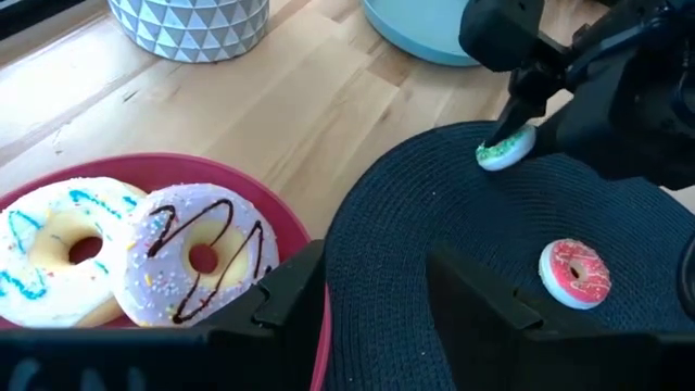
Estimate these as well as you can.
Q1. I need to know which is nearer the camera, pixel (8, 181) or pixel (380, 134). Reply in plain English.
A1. Pixel (8, 181) is closer to the camera.

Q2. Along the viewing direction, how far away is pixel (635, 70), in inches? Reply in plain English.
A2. The camera is 7.1 inches from pixel (635, 70).

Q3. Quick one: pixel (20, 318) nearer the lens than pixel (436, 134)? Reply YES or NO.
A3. YES

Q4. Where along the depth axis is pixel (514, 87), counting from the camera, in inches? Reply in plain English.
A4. It's about 9.4 inches away.

